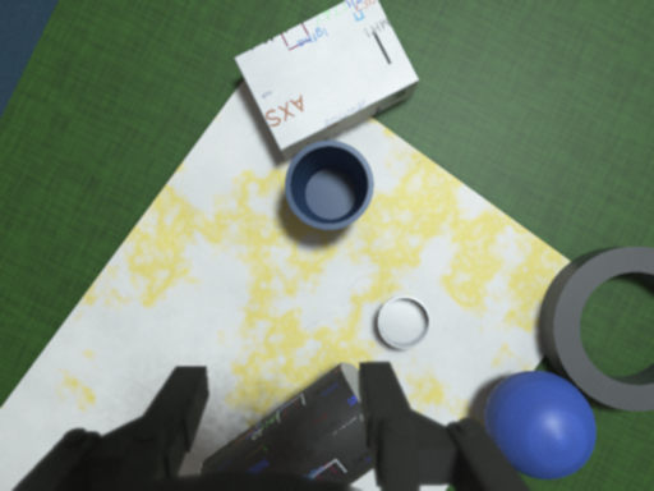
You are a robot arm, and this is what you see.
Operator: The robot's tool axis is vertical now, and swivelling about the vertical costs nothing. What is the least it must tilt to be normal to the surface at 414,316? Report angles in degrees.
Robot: 0°.
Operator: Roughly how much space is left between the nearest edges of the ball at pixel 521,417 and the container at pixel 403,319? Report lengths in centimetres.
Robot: 5.5 centimeters.
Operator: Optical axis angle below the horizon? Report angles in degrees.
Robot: 88°.
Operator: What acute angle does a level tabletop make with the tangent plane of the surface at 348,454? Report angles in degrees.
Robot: 14°.
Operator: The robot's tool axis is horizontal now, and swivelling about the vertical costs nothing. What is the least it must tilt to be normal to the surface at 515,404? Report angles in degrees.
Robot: 34°.
